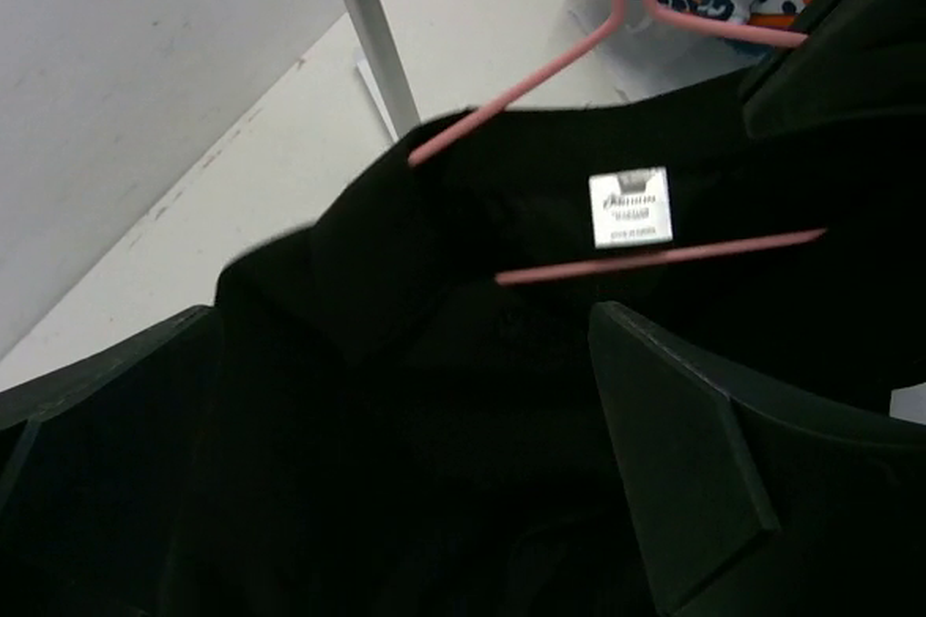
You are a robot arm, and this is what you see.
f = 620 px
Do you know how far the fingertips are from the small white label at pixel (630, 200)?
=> 14.6 centimetres
